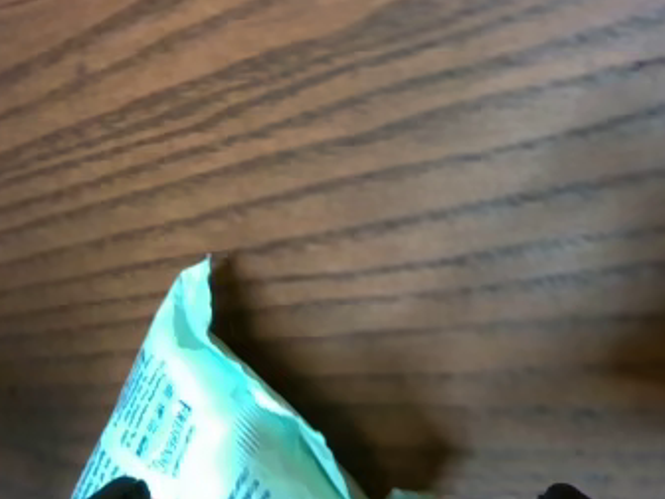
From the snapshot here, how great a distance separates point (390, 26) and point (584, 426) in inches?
3.42

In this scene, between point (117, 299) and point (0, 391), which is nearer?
point (117, 299)

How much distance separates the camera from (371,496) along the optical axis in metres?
0.139

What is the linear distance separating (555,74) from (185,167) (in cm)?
8.5

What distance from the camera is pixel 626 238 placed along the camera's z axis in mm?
114

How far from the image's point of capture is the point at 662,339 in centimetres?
11.2

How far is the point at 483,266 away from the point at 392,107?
0.121 feet

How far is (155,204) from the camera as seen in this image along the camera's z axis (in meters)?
0.160

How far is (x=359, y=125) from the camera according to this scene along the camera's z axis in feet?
0.443

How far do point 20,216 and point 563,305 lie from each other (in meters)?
0.145

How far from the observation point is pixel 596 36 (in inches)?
4.49

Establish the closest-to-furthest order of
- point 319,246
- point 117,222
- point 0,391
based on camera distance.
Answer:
point 319,246 < point 117,222 < point 0,391

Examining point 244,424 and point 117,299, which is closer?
point 244,424

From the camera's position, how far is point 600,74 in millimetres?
114

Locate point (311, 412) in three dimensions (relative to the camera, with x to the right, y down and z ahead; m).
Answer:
(-0.005, 0.037, 0.144)

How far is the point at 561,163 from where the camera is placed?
0.387 feet

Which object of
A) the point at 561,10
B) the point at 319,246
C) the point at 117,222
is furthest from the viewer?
the point at 117,222

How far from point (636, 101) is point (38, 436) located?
0.175 meters

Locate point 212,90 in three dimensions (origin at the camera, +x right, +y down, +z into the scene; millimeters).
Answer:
(-27, -37, 150)

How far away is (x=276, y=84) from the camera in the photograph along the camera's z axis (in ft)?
0.469

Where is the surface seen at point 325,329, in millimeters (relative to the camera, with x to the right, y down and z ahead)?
(-1, 18, 141)

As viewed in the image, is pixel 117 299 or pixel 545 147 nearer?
pixel 545 147
